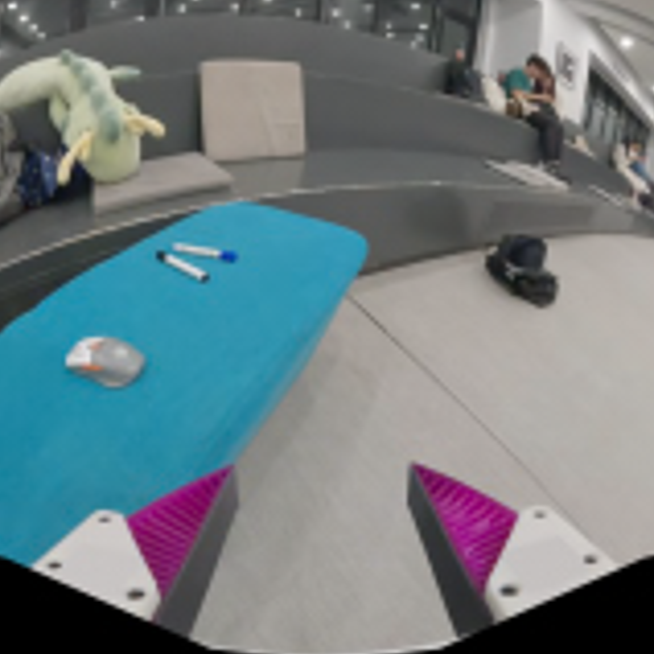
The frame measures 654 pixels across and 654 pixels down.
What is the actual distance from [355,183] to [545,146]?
2.910m

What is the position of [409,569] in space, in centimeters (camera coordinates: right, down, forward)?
(18.6, 54.3, 65.7)

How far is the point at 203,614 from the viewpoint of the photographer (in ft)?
1.720

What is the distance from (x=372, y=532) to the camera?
0.728m

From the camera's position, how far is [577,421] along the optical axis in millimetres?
1038

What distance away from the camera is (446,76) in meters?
2.465

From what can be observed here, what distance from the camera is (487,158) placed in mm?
2420

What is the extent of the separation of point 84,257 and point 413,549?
1098mm

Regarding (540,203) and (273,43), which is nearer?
(273,43)

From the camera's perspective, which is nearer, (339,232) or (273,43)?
(339,232)

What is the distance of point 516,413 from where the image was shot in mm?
1055

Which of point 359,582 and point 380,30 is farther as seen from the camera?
point 380,30

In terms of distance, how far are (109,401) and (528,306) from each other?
5.781 feet

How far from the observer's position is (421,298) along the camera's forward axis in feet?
4.961

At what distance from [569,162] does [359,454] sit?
4.249 meters

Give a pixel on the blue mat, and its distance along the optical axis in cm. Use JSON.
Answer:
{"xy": [154, 351], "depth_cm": 47.2}

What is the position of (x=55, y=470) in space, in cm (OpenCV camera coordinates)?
(-31.1, 16.3, 29.6)

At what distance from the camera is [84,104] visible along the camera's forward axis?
781 mm
